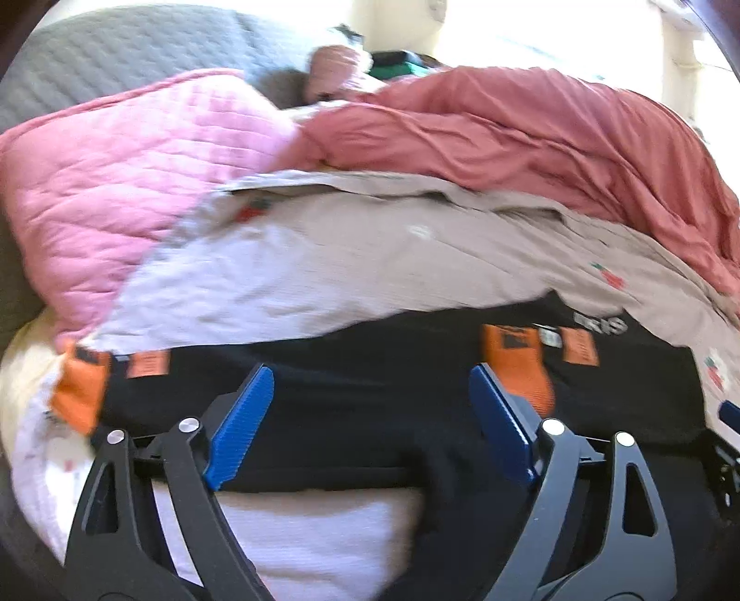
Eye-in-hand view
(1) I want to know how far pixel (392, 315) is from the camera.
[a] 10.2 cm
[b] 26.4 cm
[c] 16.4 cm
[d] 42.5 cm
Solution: [b] 26.4 cm
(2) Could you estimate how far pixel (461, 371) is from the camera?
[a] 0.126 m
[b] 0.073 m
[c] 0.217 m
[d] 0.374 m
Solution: [c] 0.217 m
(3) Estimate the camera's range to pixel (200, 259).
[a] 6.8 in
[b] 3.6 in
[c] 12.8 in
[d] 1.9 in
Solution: [c] 12.8 in
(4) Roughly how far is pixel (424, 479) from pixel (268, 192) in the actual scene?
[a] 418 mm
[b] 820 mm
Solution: [a] 418 mm
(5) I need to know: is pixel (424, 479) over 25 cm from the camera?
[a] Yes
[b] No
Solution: [b] No
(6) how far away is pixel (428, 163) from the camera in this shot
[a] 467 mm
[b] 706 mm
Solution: [a] 467 mm
